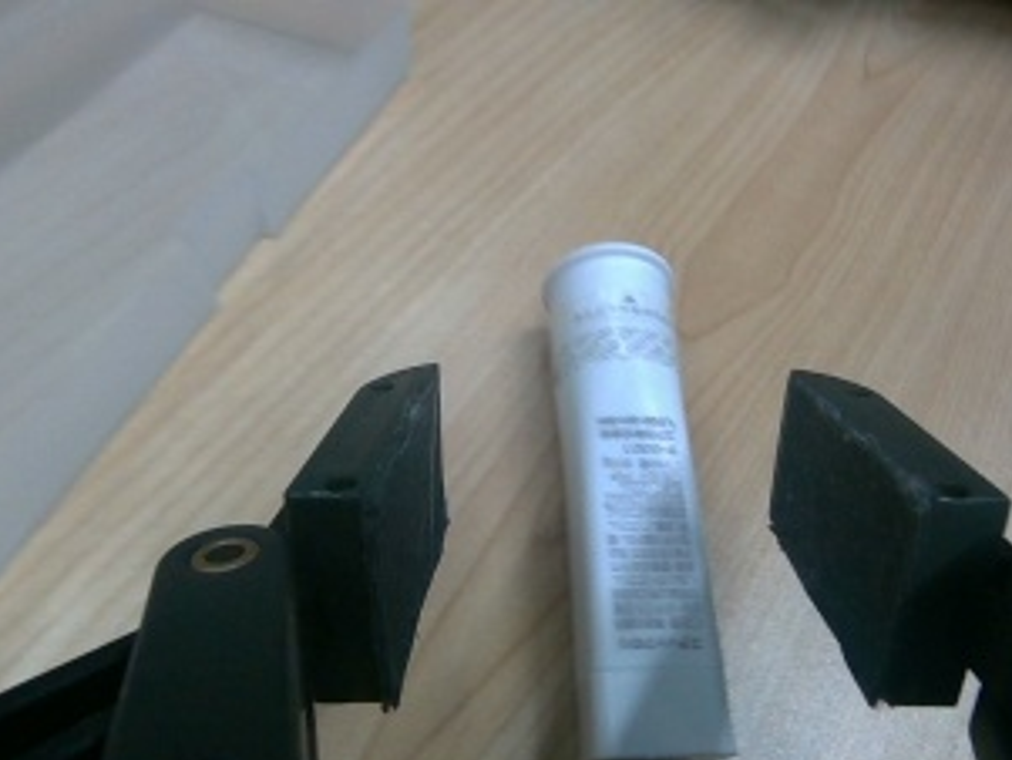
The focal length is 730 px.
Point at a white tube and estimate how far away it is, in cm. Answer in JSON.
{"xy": [647, 627], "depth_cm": 10.7}
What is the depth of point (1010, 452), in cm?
15.6
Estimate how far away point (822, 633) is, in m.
0.130
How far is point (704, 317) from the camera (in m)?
0.167
